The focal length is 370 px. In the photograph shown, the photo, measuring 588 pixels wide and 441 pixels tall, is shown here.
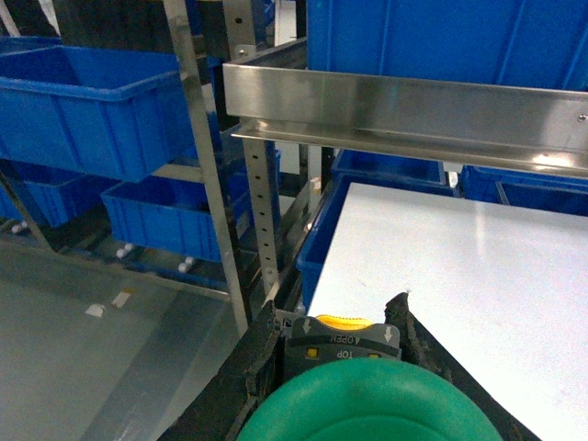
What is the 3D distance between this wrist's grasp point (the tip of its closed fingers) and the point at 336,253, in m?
0.369

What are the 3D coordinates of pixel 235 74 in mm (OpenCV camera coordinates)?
(-83, -205, 487)

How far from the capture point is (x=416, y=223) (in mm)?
509

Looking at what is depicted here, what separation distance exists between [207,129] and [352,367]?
656 mm

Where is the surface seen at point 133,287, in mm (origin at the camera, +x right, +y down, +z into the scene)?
(-595, 206, 1333)

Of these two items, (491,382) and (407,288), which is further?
(407,288)

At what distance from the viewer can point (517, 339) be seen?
0.377 meters

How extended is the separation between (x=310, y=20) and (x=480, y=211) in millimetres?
345

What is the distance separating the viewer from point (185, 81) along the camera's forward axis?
61.3 centimetres

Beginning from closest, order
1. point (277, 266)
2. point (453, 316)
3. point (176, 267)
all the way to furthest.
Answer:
point (453, 316), point (277, 266), point (176, 267)

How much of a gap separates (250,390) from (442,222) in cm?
49.1

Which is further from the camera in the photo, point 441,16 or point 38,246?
point 38,246

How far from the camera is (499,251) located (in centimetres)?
47.1

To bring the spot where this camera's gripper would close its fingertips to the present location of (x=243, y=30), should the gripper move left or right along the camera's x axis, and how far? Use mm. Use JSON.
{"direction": "left", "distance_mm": 96}

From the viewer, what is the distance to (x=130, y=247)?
1151 millimetres

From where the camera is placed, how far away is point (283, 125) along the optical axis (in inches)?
20.24

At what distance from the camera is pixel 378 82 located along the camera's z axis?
434 millimetres

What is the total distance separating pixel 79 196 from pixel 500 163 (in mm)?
1211

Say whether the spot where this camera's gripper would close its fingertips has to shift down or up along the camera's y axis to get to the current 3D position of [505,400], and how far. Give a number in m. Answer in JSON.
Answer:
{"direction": "down", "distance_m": 0.130}

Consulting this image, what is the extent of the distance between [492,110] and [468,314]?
0.235 m

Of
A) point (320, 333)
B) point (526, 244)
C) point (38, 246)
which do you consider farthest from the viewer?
point (38, 246)

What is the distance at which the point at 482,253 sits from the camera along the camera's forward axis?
468 millimetres

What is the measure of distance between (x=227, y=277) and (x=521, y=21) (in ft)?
2.564

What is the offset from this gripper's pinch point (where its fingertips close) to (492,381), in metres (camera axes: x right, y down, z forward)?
(0.173, 0.119, 0.243)

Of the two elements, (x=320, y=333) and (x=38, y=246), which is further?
(x=38, y=246)

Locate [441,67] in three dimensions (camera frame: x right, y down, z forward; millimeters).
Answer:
(168, -191, 431)

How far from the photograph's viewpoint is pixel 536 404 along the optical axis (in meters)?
0.328
